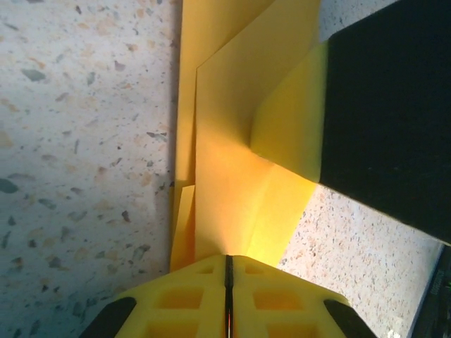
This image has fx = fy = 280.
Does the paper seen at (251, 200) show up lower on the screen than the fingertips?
No.
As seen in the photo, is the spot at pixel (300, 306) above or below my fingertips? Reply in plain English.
The spot at pixel (300, 306) appears below the fingertips in the photo.
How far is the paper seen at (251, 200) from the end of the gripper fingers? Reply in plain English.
About 0.029 metres.
